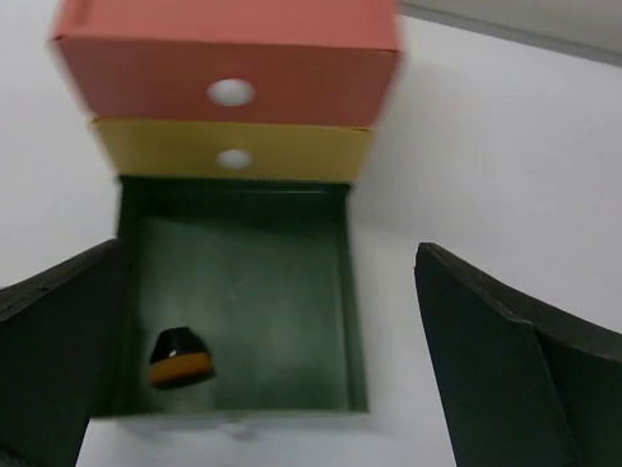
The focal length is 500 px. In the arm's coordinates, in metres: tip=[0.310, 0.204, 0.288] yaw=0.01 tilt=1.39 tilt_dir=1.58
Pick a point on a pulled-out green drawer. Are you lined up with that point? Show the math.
Pulled-out green drawer: at (242, 263)
Spot straight below the gripper: (273, 389)
Gap right in the picture ≈ -0.028 m
Gap up in the picture ≈ 0.101 m
Picture right, in the arm's axes = (cos(yaw), sin(yaw)) = (cos(0.01), sin(0.01)) = (1.000, 0.010)
Picture up, in the arm's axes = (-sin(yaw), cos(yaw)) = (-0.010, 1.000)
Move = gap right × picture right + gap up × picture up = -0.028 × (1.000, 0.010) + 0.101 × (-0.010, 1.000) = (-0.029, 0.101) m
New position = tip + move = (0.310, 0.204) + (-0.029, 0.101) = (0.281, 0.305) m
Distance to move = √((-0.029)² + 0.101²) = 0.105 m
Lined up (within 0.02 m)? 0.105 ≥ 0.02, so no
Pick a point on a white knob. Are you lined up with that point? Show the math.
White knob: at (228, 92)
Spot straight below the gripper: (273, 389)
Gap right in the picture ≈ -0.029 m
Gap up in the picture ≈ 0.135 m
Picture right, in the arm's axes = (cos(yaw), sin(yaw)) = (cos(0.01), sin(0.01)) = (1.000, 0.010)
Picture up, in the arm's axes = (-sin(yaw), cos(yaw)) = (-0.010, 1.000)
Move = gap right × picture right + gap up × picture up = -0.029 × (1.000, 0.010) + 0.135 × (-0.010, 1.000) = (-0.030, 0.135) m
New position = tip + move = (0.310, 0.204) + (-0.030, 0.135) = (0.280, 0.339) m
Distance to move = √((-0.030)² + 0.135²) = 0.138 m
Lined up (within 0.02 m)? 0.138 ≥ 0.02, so no
